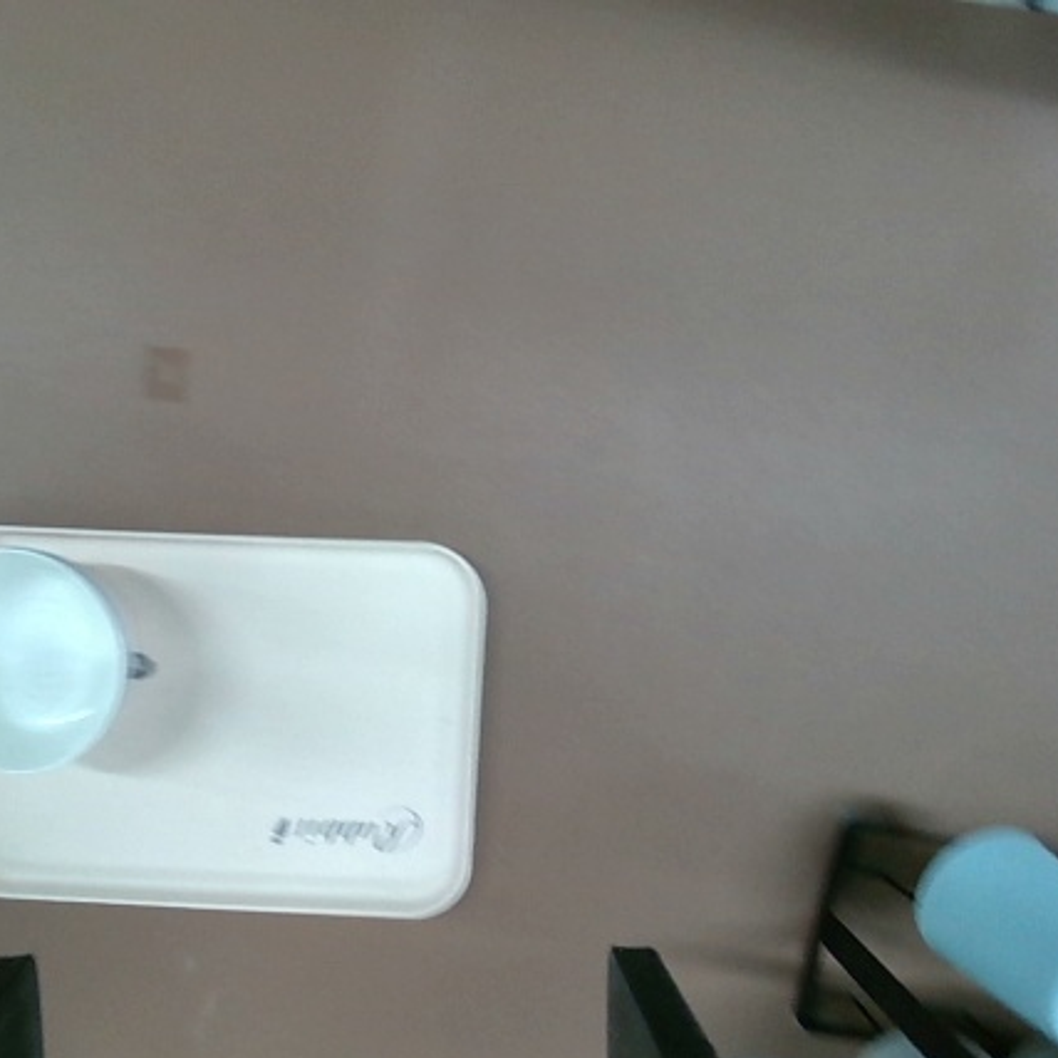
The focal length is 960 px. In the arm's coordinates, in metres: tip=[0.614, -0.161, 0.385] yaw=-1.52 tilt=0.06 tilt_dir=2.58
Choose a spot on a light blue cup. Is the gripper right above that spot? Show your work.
Light blue cup: pixel (1002, 905)
Going straight down, the gripper lands at: (395, 620)
Gap right in the image: about 0.279 m
Gap up in the image: about -0.119 m
Image right, in the arm's axes = (cos(yaw), sin(yaw)) = (cos(-1.52), sin(-1.52)) = (0.051, -0.999)
Image up, in the arm's axes = (-sin(yaw), cos(yaw)) = (0.999, 0.051)
Move = gap right * image right + gap up * image up = 0.279 * (0.051, -0.999) + (-0.119) * (0.999, 0.051) = (-0.105, -0.285) m
Target = tip + move = (0.614, -0.161) + (-0.105, -0.285) = (0.509, -0.446) m
Length of the move = sqrt((-0.105)^2 + (-0.285)^2) = 0.304 m
Lined up (within 0.02 m)? 0.304 >= 0.02, so no
